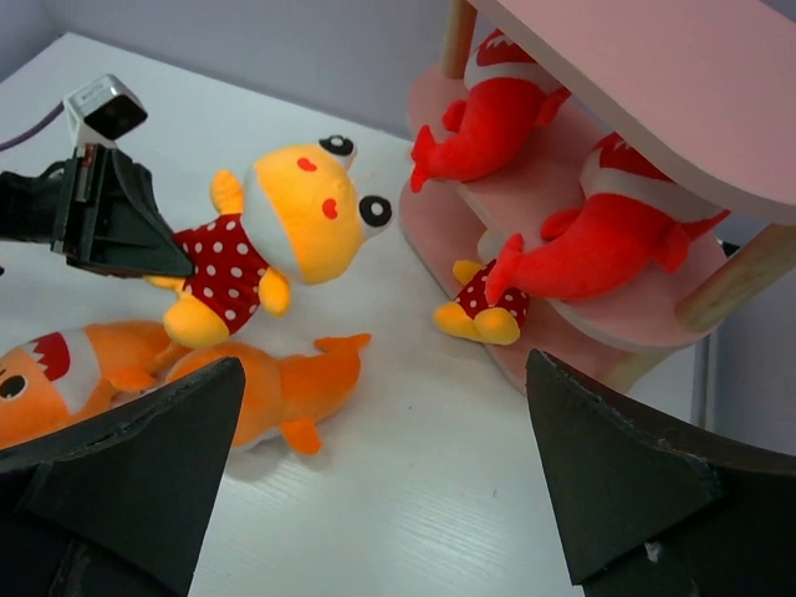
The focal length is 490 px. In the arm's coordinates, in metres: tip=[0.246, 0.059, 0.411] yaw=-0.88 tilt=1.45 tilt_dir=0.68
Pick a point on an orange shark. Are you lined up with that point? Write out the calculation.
Orange shark: pixel (291, 392)
Going straight down, the gripper lands at: (372, 540)
Gap right in the image ≈ -0.081 m
Gap up in the image ≈ 0.123 m
Image right, in the arm's axes = (cos(yaw), sin(yaw)) = (cos(-0.88), sin(-0.88)) = (0.637, -0.771)
Image up, in the arm's axes = (-sin(yaw), cos(yaw)) = (0.771, 0.637)
Move = gap right × image right + gap up × image up = -0.081 × (0.637, -0.771) + 0.123 × (0.771, 0.637) = (0.043, 0.141) m
Target = tip + move = (0.246, 0.059) + (0.043, 0.141) = (0.289, 0.200) m
Distance to move = √(0.043² + 0.141²) = 0.147 m
Lined up (within 0.02 m)? 0.147 ≥ 0.02, so no
